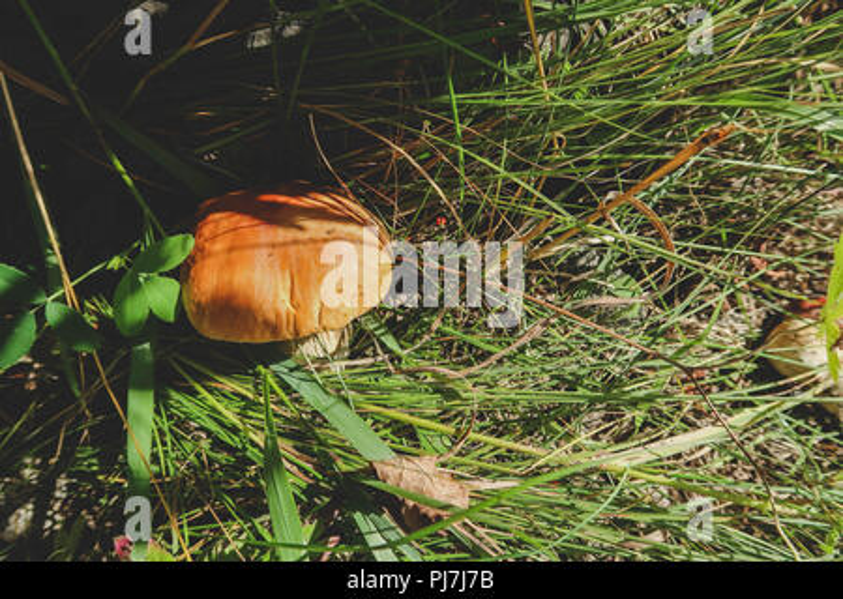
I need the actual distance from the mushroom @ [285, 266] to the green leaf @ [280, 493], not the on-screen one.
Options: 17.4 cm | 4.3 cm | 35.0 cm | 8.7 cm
8.7 cm
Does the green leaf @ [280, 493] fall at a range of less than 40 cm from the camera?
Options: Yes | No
Yes
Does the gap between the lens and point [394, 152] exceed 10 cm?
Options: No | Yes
Yes
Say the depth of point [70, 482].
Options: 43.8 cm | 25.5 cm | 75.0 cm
25.5 cm
